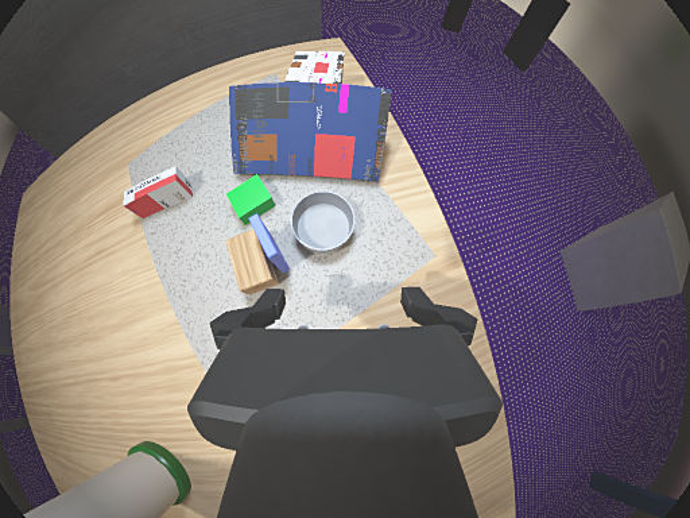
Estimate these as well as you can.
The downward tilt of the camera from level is 76°.
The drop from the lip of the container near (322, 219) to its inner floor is 0.021 metres.
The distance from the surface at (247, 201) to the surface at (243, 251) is 0.057 metres.
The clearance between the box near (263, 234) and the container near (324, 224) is 0.019 metres.
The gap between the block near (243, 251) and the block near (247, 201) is 0.022 metres.
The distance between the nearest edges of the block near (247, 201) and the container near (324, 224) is 0.028 metres.
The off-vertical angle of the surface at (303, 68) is 90°.
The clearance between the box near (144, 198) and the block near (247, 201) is 0.057 metres.
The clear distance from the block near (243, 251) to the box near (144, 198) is 0.094 metres.
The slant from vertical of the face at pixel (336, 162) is 39°.
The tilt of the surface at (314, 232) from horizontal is 0°.
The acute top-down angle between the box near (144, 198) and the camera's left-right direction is 17°.
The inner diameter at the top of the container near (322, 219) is 0.058 metres.
